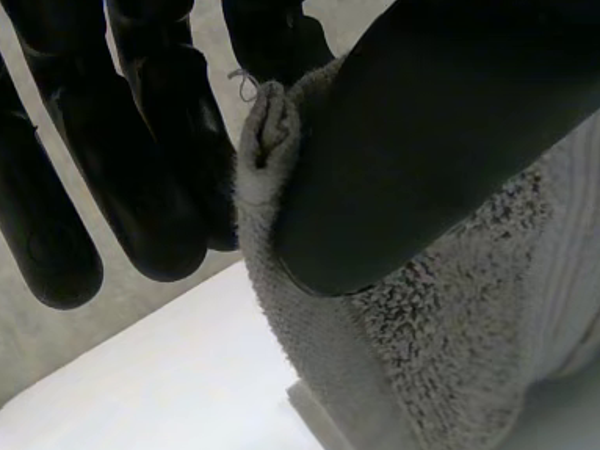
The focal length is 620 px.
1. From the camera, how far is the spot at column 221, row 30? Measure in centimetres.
Somewhere near 71.3cm.
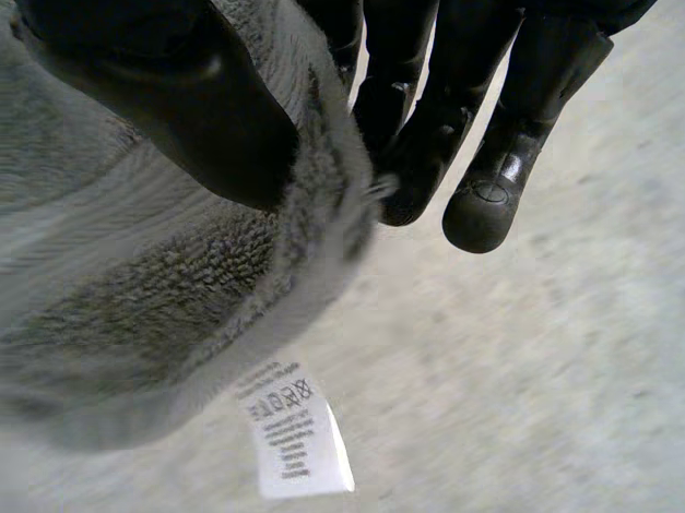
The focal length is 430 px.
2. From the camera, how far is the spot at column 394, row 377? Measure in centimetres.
Somewhere near 52.1cm.
